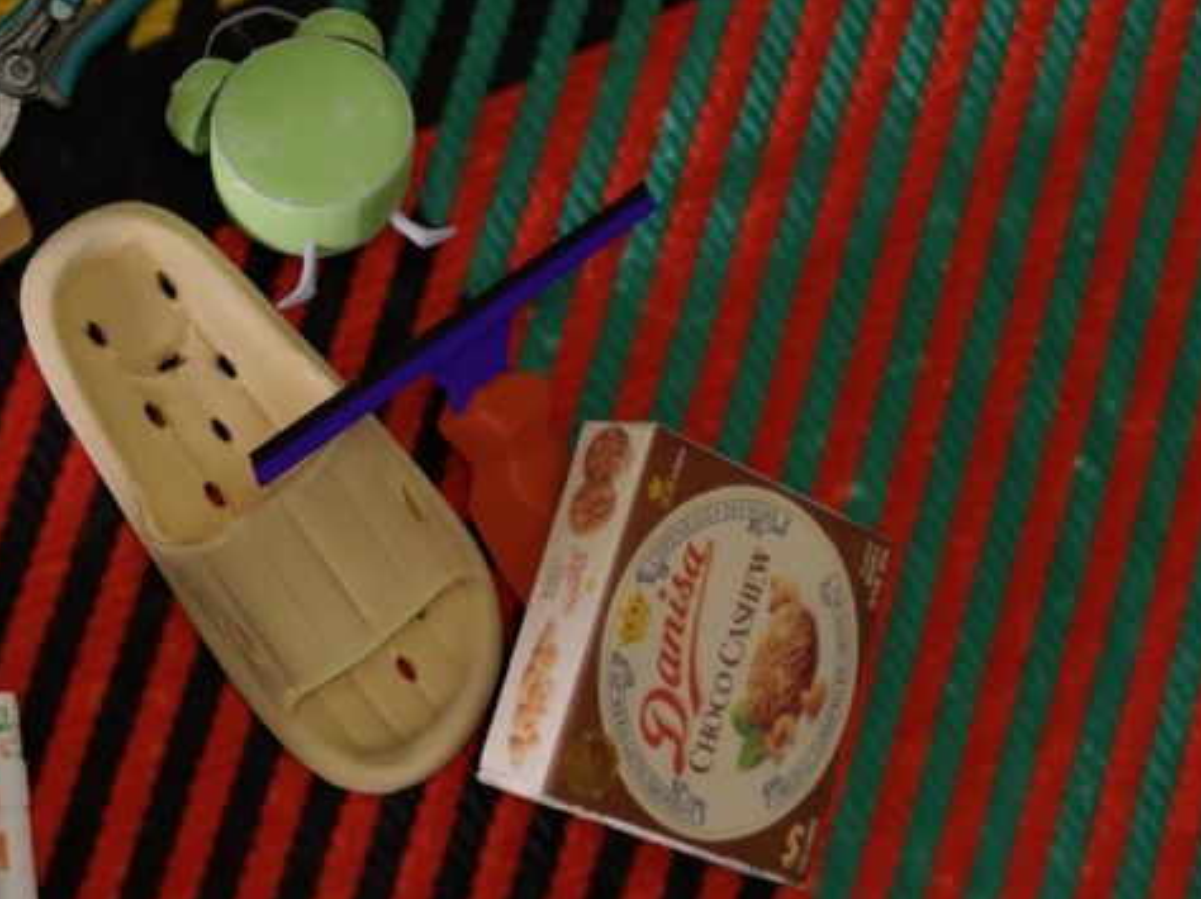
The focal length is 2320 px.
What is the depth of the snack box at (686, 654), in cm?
88.6
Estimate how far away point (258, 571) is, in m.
0.859
